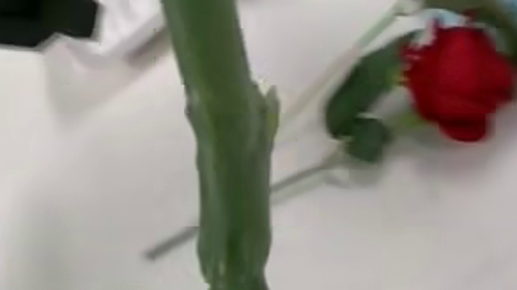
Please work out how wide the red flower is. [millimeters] 62 mm
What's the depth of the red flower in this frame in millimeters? 433 mm
